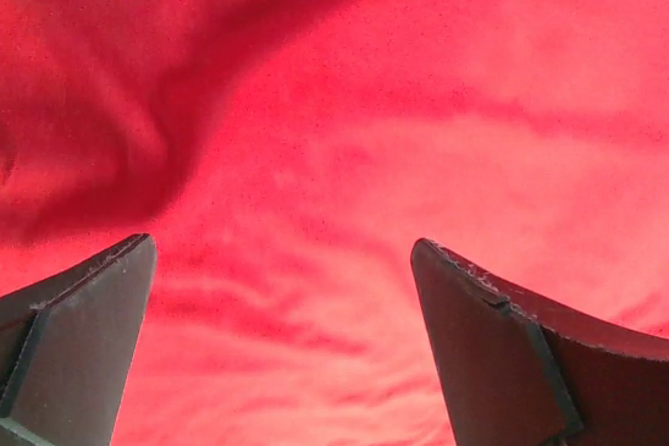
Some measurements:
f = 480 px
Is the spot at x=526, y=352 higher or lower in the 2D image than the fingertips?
lower
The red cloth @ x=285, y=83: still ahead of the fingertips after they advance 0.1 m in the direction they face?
no
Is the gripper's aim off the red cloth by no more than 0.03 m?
yes
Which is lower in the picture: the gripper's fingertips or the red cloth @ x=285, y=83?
the gripper's fingertips
